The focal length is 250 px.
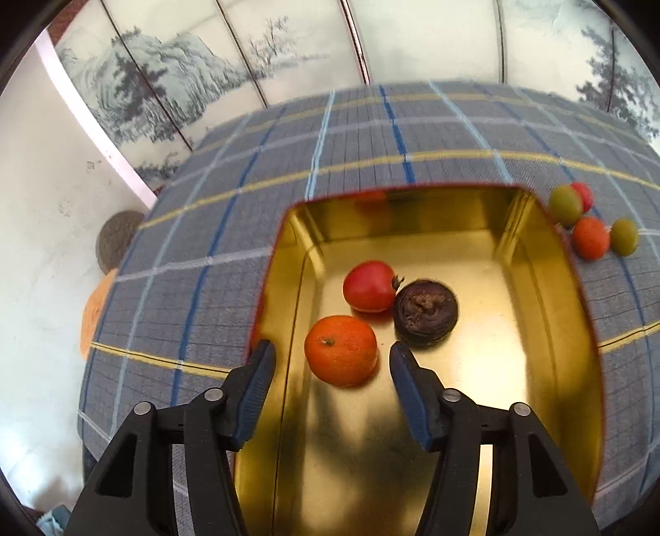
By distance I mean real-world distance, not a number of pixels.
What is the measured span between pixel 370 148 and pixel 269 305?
22.8 cm

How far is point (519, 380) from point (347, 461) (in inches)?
4.42

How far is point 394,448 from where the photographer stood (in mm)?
116

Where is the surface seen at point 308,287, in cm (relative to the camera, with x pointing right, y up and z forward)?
(-1.6, -0.6, 18.5)

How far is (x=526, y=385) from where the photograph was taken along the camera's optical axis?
0.358 feet

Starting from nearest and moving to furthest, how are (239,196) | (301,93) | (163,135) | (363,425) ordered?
(363,425) → (239,196) → (301,93) → (163,135)

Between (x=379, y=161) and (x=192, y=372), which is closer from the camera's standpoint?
(x=192, y=372)

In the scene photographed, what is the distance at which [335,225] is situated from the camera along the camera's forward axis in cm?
18.0

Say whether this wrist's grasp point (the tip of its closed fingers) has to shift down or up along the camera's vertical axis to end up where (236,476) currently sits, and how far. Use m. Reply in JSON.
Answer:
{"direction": "down", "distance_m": 0.056}

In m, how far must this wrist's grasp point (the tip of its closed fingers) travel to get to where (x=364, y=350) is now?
0.018

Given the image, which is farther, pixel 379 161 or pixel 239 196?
pixel 239 196

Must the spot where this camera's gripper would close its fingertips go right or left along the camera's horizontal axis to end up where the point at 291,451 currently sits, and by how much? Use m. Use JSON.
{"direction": "left", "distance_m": 0.024}

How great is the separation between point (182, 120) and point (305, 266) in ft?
4.207

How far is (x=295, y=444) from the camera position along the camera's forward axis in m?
0.129

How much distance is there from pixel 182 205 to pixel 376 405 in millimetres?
371

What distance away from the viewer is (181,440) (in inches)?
2.37

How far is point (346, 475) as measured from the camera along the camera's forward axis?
11.3cm

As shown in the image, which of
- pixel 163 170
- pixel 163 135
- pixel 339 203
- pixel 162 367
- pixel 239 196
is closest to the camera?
pixel 339 203

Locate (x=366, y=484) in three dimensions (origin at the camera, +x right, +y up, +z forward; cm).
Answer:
(2.0, -11.6, 10.7)

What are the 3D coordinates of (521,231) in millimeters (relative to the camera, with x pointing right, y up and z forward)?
(139, 34, 145)

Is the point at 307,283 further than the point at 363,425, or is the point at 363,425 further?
the point at 307,283

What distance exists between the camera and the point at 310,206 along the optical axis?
6.50 inches

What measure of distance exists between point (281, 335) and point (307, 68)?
0.950 metres

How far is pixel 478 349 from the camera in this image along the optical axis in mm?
131

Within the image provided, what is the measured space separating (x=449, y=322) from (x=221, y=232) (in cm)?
23.8

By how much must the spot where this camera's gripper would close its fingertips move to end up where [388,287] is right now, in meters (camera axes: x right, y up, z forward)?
(0.034, 0.030, 0.015)

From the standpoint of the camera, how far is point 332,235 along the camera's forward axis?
189 mm
